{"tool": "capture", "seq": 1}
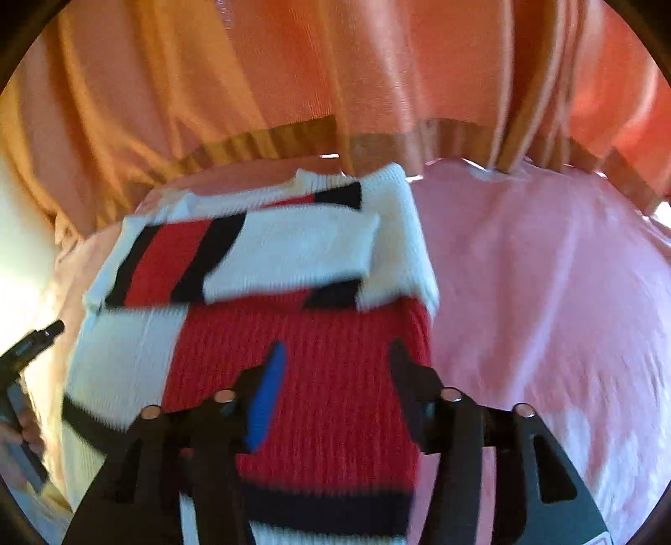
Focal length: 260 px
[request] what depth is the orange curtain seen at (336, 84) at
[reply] 0.236 m
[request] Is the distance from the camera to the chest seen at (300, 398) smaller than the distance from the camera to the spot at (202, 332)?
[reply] yes
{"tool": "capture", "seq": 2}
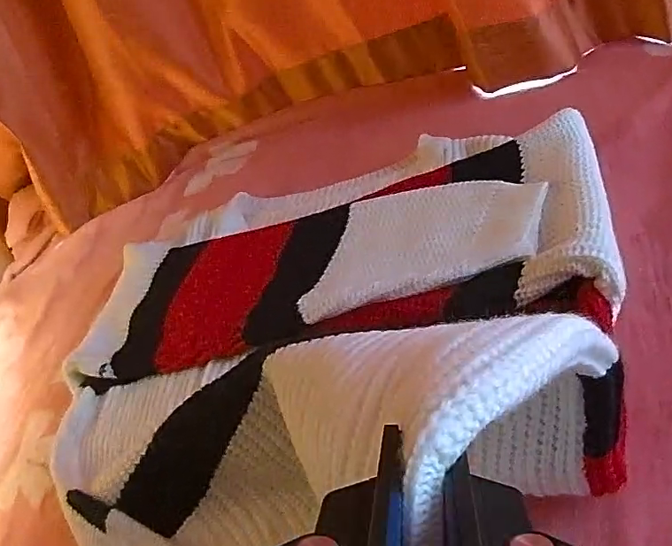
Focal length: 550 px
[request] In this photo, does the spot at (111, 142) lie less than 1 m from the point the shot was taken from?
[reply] yes
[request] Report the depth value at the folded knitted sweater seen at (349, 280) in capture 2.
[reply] 0.374 m
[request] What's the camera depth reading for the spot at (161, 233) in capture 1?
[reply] 0.312 m
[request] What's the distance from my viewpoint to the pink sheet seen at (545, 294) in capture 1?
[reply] 0.205 m
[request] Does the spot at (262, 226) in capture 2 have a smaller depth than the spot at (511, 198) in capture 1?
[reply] no
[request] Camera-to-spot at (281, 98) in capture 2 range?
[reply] 0.695 m
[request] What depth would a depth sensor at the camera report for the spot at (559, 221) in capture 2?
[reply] 0.323 m
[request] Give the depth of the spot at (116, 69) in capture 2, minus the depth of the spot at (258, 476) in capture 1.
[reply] 0.477 m
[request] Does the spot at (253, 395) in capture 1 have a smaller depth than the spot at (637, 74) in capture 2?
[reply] yes
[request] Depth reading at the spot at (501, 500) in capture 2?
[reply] 0.089 m
